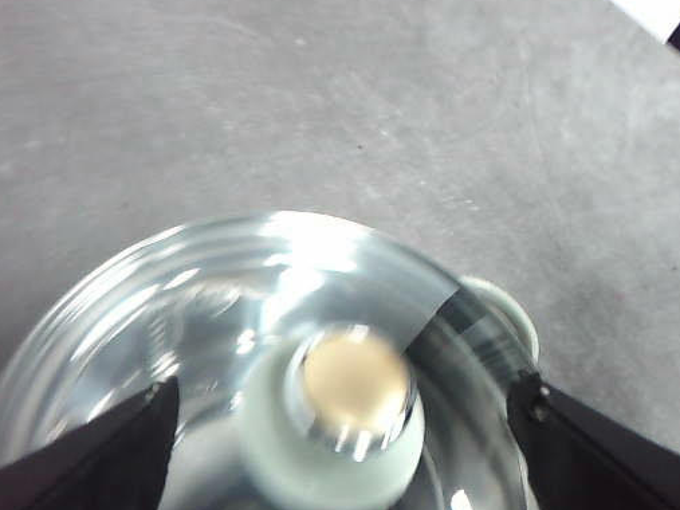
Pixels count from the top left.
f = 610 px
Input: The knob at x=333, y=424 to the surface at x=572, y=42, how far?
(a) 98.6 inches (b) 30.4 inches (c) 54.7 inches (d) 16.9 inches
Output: b
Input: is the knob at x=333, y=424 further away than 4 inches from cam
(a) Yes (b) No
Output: a
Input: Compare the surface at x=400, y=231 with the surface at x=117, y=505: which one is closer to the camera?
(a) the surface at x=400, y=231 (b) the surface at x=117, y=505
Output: b
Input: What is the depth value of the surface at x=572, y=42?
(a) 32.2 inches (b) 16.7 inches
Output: a
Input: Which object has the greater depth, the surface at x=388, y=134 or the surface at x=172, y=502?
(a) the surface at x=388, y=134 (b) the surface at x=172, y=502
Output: a
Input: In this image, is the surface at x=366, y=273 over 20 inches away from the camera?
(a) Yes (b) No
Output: b
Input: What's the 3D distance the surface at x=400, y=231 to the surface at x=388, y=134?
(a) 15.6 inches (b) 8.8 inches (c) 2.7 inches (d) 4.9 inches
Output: d
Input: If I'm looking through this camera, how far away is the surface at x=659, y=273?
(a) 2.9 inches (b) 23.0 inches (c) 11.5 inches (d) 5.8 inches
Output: b
